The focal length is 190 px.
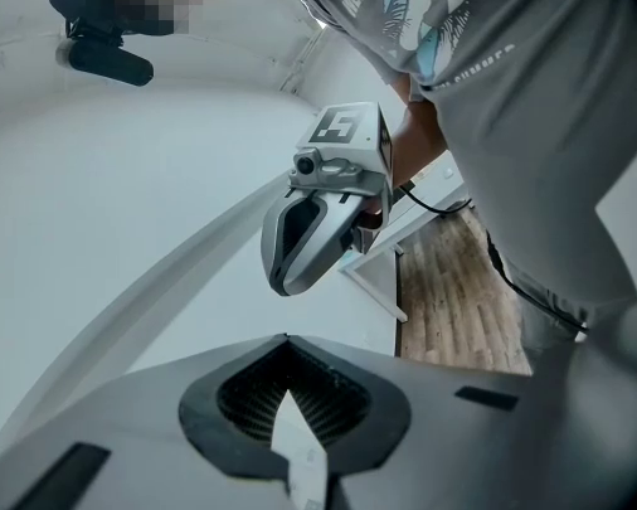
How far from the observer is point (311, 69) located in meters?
2.503

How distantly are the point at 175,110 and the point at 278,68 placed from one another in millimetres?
2184

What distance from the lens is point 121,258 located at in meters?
0.379

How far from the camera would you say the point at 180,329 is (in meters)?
0.555

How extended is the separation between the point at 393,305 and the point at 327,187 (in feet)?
4.622

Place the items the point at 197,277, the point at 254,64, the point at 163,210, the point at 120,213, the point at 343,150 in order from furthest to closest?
1. the point at 254,64
2. the point at 197,277
3. the point at 163,210
4. the point at 120,213
5. the point at 343,150

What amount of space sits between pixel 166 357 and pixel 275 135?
1580mm

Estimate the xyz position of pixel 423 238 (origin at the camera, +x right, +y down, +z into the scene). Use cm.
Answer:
(107.5, -15.3, 186.3)

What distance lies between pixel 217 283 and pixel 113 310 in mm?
399

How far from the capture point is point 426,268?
1616 mm

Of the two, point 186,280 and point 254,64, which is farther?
point 254,64

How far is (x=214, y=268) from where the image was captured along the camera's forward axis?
0.732m

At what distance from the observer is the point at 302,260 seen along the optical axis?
148 mm

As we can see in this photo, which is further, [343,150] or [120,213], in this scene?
[120,213]

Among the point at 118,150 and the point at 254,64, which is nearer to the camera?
the point at 118,150

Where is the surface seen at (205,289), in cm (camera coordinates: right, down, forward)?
(-44.6, 14.5, 67.5)

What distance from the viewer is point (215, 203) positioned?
696 millimetres

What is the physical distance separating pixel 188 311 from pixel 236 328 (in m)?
0.200

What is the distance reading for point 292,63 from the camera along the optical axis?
2.087 metres

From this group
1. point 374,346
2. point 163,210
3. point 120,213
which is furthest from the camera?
point 374,346

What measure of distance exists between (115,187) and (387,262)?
1938 mm

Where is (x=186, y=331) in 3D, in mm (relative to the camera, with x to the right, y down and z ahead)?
(-463, 291, 567)

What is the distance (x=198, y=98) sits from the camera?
38.09 inches
